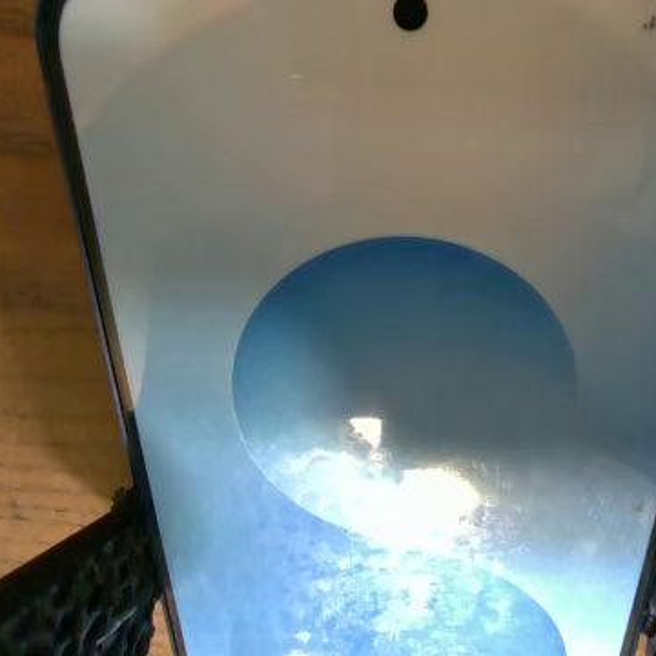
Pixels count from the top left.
**Question:** Determine whether the phone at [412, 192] is within 2.6 cm of the end-effector fingertips. (yes/no)
**Answer:** No

